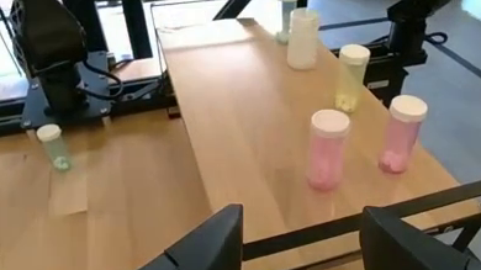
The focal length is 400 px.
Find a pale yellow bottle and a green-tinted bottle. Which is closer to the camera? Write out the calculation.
Pale yellow bottle: at (352, 72), depth ≈ 36.5 cm
Green-tinted bottle: at (54, 147), depth ≈ 51.8 cm
Comparison: 36.5 < 51.8
Closer to the camera: pale yellow bottle
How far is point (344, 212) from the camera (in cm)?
29.9
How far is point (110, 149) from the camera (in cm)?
57.4
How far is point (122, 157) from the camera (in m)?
0.563
